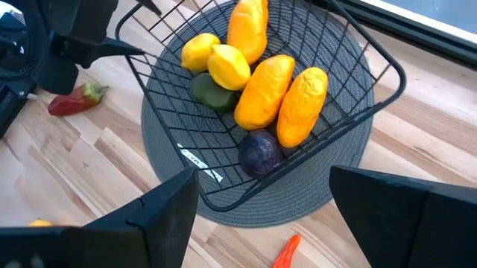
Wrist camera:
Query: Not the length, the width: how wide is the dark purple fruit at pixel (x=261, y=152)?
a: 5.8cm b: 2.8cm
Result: a: 5.8cm
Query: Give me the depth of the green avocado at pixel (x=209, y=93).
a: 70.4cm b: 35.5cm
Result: b: 35.5cm
